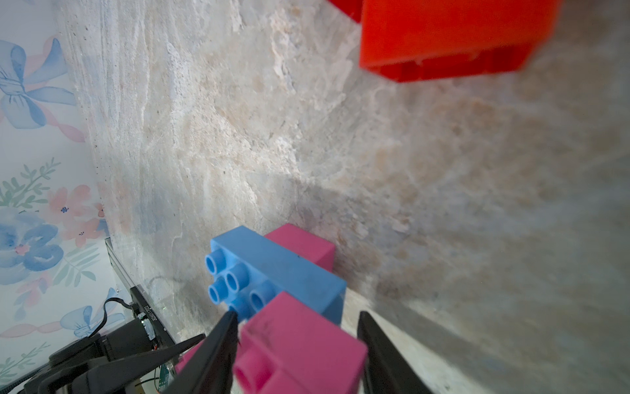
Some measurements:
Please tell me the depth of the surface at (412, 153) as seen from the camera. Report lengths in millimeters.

The camera is 77 millimeters from the surface at (412, 153).

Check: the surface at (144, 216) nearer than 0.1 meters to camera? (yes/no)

No.

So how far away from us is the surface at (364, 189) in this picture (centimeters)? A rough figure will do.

It's 9 centimeters away.

